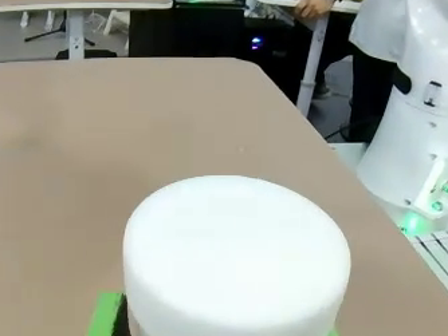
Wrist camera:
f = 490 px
- Give me the depth of pixel (7, 310). Give it in cm.
- roughly 28 cm
- farther from camera: pixel (424, 334) than the cap at (236, 262)? Yes or no?
- yes
- Please report the distance between the lens and pixel (270, 88). Give it in cm.
- roughly 63 cm
- Please give distance of pixel (270, 88) from the cap at (236, 262). Give it in cm.
- roughly 54 cm
- I'd like the distance from the camera to pixel (163, 107). Give it in cm.
- roughly 55 cm
- What's the distance to pixel (228, 187) from the camera position? Give it in cm.
- roughly 13 cm
